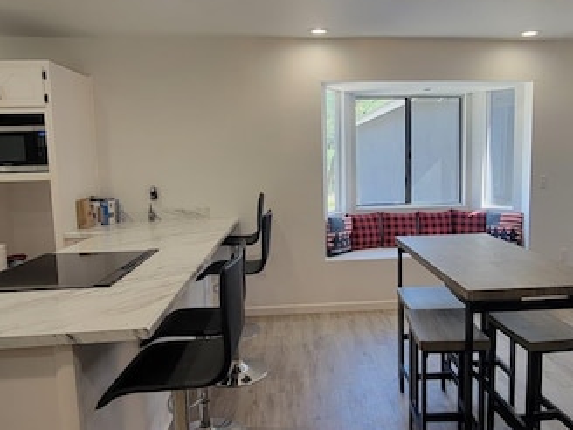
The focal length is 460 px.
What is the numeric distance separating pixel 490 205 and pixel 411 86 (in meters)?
1.54

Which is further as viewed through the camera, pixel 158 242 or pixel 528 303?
pixel 158 242

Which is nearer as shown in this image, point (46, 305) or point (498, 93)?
point (46, 305)

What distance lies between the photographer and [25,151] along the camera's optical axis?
3435mm

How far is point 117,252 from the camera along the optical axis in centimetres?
263

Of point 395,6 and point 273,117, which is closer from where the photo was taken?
point 395,6

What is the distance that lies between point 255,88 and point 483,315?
266 cm

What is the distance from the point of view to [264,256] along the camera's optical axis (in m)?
3.38

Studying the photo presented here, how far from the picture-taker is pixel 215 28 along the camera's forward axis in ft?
11.9

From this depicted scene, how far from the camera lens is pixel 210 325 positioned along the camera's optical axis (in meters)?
2.03

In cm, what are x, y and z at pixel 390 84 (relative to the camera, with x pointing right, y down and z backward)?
(101, -125, -428)

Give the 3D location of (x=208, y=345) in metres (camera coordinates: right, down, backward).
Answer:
(-0.29, 0.50, -1.84)

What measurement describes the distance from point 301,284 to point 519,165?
2.43 metres

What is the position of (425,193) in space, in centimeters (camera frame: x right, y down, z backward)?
(157, -25, -499)

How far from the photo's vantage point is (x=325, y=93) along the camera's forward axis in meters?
4.41

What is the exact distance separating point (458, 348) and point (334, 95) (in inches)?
130

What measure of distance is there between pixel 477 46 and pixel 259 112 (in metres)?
2.04

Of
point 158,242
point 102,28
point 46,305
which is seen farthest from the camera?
point 102,28

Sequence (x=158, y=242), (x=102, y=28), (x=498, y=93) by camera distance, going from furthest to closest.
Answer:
(x=498, y=93) → (x=102, y=28) → (x=158, y=242)

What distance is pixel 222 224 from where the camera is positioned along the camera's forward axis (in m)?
3.63

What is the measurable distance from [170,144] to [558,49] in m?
3.57

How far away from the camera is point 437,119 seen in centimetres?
494

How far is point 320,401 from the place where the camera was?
2.72 metres
